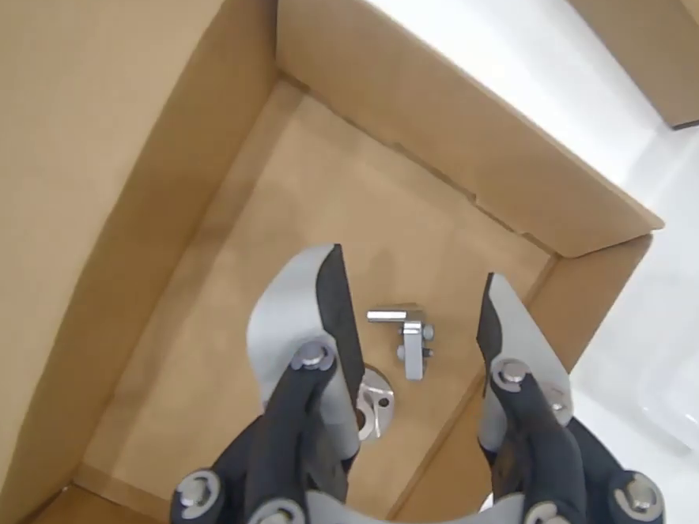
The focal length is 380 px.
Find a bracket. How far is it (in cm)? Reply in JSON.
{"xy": [409, 340], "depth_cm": 22.8}
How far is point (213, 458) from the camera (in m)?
0.236
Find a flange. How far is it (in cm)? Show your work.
Location: (375, 407)
Endpoints: (375, 369), (375, 439)
Apparent size = 439 - 369 = 70 px
Actual size: about 4.7 cm
Distance = focal length * actual size / apparent size = 380 * 4.7 / 70 = 25.5 cm
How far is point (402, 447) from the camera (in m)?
0.257
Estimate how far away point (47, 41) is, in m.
0.138
